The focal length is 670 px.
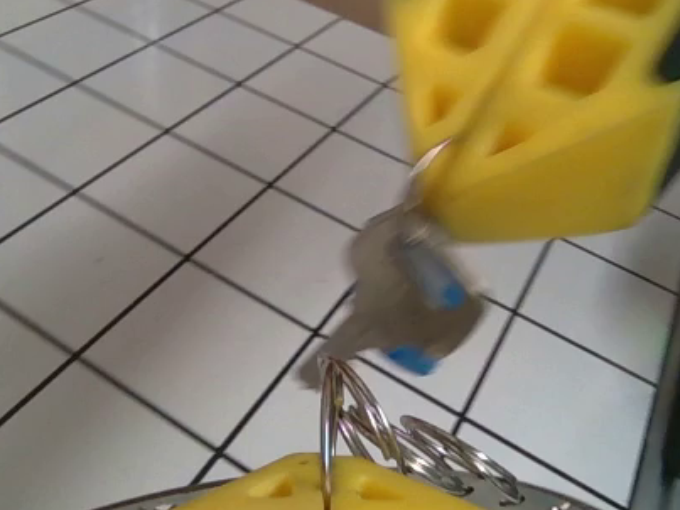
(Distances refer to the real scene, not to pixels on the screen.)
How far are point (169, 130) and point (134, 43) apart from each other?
0.463 ft

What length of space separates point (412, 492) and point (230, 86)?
1.814ft

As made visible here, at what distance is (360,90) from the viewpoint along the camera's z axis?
627 millimetres

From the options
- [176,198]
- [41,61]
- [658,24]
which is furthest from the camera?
[41,61]

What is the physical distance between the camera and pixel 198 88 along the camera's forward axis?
1.902 feet

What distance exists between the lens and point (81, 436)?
33.7 centimetres

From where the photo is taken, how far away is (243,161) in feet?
1.708

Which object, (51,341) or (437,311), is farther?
(51,341)

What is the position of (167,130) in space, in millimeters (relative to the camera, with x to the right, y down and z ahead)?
(-139, -100, 531)

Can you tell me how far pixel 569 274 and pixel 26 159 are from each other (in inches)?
16.00

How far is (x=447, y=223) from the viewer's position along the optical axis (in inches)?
4.22

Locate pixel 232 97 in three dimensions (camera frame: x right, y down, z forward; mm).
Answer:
(-95, -139, 581)

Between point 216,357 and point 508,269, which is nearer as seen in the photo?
point 216,357

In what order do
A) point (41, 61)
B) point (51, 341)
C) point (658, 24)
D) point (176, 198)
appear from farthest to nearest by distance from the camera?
1. point (41, 61)
2. point (176, 198)
3. point (51, 341)
4. point (658, 24)

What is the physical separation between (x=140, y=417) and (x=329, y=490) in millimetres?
297

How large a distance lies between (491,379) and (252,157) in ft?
0.818

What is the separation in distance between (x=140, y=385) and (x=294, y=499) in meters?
0.309

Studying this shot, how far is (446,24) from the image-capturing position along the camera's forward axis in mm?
111

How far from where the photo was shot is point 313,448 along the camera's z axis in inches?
14.14

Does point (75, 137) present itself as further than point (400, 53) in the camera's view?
Yes

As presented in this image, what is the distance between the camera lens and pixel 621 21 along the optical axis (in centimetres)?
9.8

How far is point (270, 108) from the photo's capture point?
0.579 m

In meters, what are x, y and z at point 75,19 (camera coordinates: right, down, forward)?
(-0.254, -0.226, 0.625)
